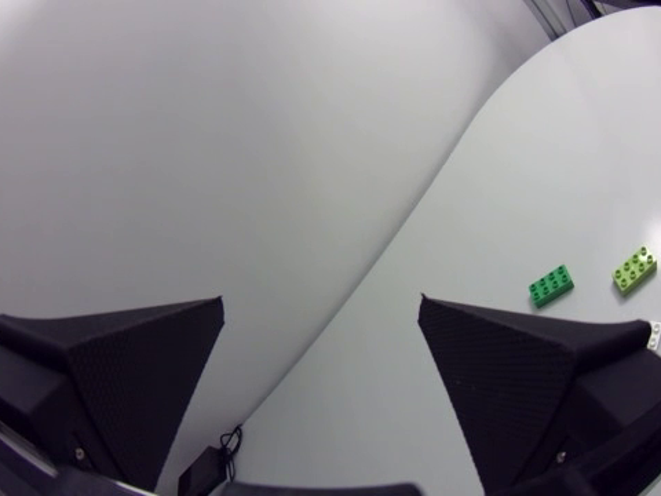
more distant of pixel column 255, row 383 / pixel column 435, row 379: Pixel column 255, row 383
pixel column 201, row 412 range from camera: 0.758 m
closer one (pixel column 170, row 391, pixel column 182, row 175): Pixel column 170, row 391
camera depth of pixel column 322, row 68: 0.655 m
